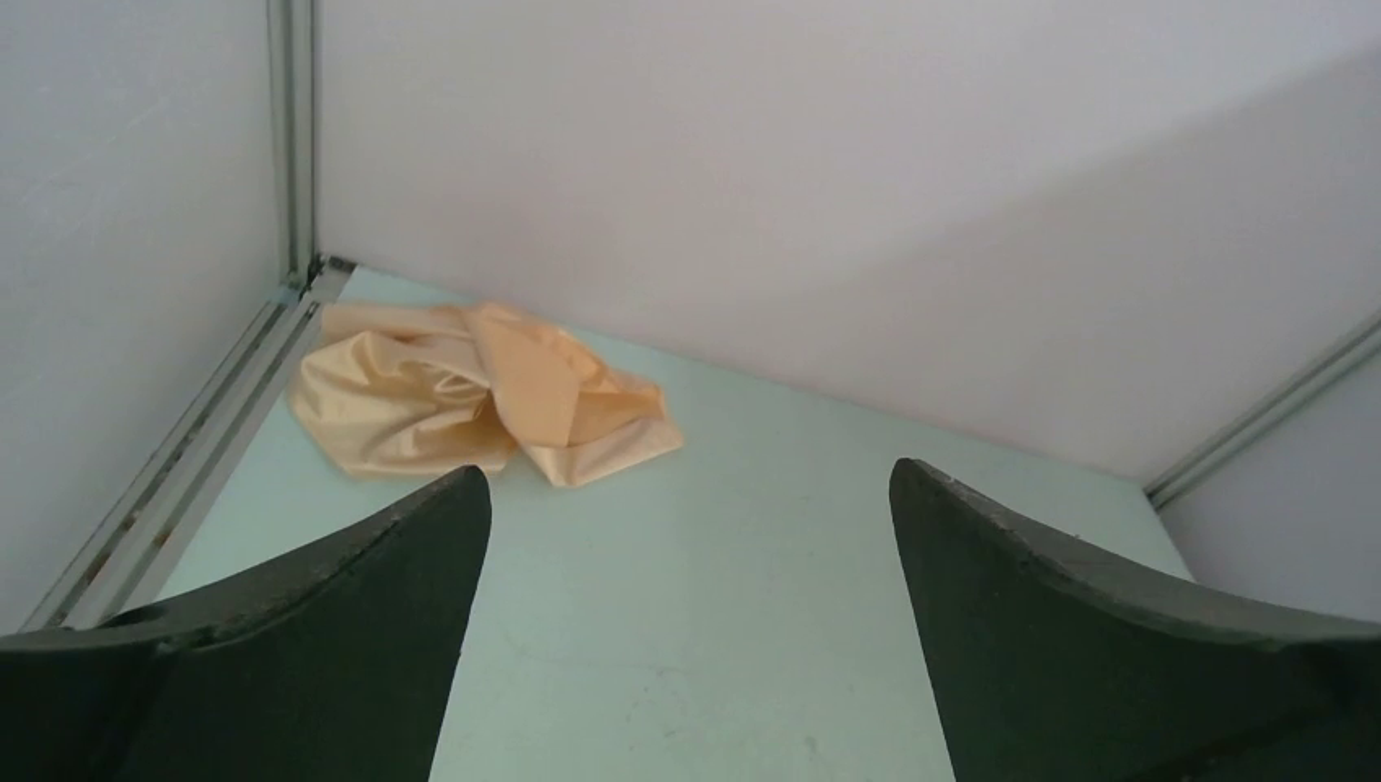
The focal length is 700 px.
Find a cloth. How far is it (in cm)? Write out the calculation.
Position in the image: (438, 386)
Edges: (292, 384), (663, 399)
Span in the image = √((663 − 292)² + (399 − 384)²) = 371 px
Actual span ≈ 35.8 cm
Depth = focal length × actual span / span in the image = 700 × 35.8 / 371 = 67.5 cm
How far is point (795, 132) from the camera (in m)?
0.667
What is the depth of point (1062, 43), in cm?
60.8
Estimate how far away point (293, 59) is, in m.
0.606
